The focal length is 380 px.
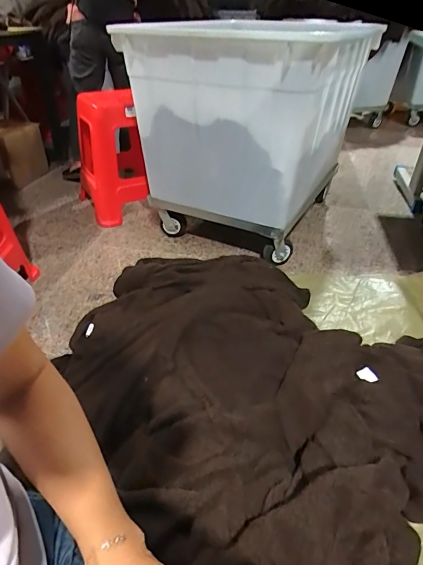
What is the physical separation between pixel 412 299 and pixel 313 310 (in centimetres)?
36.8

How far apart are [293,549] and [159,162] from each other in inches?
50.49

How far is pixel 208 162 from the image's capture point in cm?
135.2

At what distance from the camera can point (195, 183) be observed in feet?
4.742

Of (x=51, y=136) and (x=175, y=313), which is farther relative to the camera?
(x=51, y=136)

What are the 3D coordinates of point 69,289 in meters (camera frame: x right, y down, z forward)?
(-0.525, 0.026, 1.407)

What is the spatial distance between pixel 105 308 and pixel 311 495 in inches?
27.60

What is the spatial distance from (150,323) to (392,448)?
582 millimetres

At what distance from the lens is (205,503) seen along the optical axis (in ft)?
2.100

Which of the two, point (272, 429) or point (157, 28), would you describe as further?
point (157, 28)

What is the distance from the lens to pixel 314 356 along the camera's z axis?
86.9 centimetres

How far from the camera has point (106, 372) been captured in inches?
35.68

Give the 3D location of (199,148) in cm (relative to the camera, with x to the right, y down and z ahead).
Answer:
(-4.3, -47.0, 132.8)

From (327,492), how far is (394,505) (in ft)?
0.473

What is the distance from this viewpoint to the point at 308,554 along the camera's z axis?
0.603m

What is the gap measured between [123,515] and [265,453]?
1.591ft

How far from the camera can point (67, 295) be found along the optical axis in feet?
4.516

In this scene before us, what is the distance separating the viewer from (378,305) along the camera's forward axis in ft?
4.257

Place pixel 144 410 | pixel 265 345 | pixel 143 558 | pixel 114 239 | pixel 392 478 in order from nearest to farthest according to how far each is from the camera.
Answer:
1. pixel 143 558
2. pixel 392 478
3. pixel 144 410
4. pixel 265 345
5. pixel 114 239

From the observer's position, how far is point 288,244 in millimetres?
1461

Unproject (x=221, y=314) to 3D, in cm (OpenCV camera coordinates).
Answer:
(2.5, 8.0, 95.1)

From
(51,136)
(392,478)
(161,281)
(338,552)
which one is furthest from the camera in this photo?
(51,136)

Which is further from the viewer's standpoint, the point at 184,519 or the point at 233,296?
the point at 233,296
